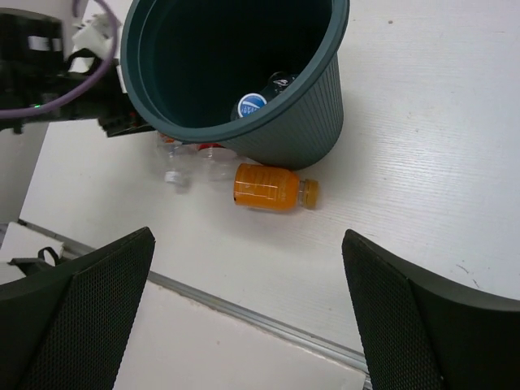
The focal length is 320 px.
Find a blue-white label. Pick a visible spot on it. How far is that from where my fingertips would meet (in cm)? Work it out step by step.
Where the fingertips would meet: at (246, 235), depth ~ 14.9 cm
Blue-white label: at (252, 101), depth ~ 29.8 cm
Ahead = object depth - fingertip depth = 29.8 - 14.9 = 14.9 cm
Right of the fingertips ~ -0.1 cm
Down from the fingertips ~ -10.8 cm
Total distance = sqrt(ahead**2 + right**2 + down**2) = sqrt(14.9**2 + (-0.1)**2 + (-10.8)**2) = 18.4 cm
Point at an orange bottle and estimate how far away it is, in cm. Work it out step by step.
Pixel: (262, 187)
Edge pixels: (234, 183), (318, 194)
Apparent size = sqrt((318 - 234)**2 + (194 - 183)**2) = 85 px
Actual size ~ 11.8 cm
Distance = focal length * actual size / apparent size = 320 * 11.8 / 85 = 44.4 cm
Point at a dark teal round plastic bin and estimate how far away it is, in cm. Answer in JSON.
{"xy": [196, 54], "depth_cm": 40.3}
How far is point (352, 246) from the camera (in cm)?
13.3
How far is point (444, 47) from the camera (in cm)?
44.1
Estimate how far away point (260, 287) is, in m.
0.485
